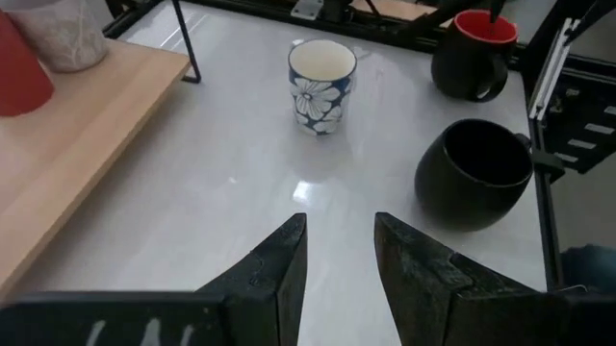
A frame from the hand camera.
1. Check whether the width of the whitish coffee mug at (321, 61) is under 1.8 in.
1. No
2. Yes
1
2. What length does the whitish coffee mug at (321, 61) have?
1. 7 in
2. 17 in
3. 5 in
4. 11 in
3
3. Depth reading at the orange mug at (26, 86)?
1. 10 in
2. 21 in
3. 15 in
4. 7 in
3
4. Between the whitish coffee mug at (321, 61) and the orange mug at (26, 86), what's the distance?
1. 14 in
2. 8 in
1
